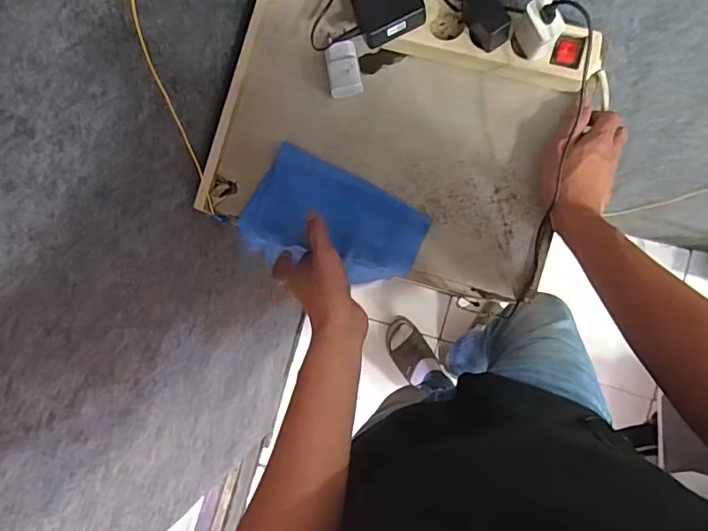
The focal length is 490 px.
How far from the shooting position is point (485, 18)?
1.586ft

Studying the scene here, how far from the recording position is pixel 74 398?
0.482 metres

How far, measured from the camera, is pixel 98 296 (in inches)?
18.46

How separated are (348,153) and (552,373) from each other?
394 mm

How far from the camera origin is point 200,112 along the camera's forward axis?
55.1 cm

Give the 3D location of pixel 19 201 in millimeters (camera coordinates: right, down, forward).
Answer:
(-237, -45, 351)

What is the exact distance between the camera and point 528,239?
0.538m

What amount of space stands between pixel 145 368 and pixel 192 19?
397 mm

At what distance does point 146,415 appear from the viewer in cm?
64.1

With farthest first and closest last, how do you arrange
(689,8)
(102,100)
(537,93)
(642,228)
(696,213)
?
1. (642,228)
2. (696,213)
3. (537,93)
4. (689,8)
5. (102,100)

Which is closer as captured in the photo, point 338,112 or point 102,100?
point 102,100

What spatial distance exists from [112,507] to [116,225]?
37.7 centimetres

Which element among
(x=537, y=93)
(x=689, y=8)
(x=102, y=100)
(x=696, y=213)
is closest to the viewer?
(x=102, y=100)

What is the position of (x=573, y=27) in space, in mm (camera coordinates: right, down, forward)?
(215, -234, 485)

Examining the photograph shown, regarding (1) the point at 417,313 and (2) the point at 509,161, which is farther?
(1) the point at 417,313

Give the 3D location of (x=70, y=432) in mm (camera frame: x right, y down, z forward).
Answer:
(-281, 166, 489)

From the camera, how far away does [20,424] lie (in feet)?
1.374

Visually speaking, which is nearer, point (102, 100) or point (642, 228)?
point (102, 100)

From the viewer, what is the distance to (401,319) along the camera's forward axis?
1420mm

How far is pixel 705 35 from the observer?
49.1cm

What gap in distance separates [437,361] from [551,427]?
84.2cm

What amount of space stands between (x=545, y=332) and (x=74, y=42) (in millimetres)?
692

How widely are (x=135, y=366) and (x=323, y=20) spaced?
45.6 centimetres
